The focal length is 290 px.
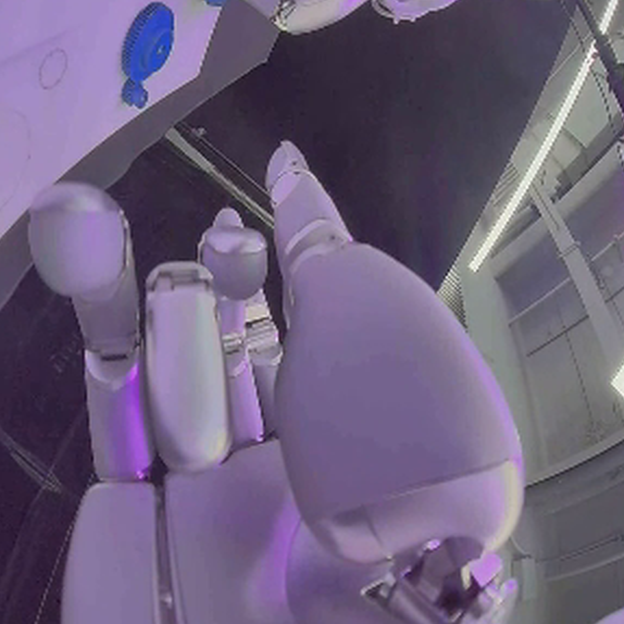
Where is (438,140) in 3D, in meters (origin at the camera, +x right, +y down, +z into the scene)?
(0.533, -0.565, 1.064)

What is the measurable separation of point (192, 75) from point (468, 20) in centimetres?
118.0

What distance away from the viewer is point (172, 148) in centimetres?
74.8

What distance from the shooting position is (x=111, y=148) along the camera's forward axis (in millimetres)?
244

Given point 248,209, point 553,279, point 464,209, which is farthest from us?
point 553,279

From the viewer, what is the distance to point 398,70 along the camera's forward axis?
0.93 m

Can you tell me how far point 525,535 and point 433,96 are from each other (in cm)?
206.4

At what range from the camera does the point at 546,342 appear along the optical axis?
7.093 feet

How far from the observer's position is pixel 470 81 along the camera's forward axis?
3.145 feet

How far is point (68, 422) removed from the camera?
524 mm

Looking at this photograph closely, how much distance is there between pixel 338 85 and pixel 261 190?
1.416 feet

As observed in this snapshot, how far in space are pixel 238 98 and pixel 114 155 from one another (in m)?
0.83

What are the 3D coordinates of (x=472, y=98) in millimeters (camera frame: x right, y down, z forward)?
(693, -709, 991)

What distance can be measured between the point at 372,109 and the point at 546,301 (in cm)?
234.9

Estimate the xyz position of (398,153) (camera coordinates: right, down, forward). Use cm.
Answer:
(35.7, -51.1, 108.1)

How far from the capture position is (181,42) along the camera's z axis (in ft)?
0.81

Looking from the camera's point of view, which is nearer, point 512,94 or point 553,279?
point 512,94

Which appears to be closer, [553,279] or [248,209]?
[248,209]

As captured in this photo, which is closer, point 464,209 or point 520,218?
point 464,209

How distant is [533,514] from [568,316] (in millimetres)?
1446

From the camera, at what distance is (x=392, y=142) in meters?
1.06

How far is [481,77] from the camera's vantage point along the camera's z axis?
950 mm

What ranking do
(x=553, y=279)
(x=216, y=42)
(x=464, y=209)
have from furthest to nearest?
(x=553, y=279) → (x=464, y=209) → (x=216, y=42)
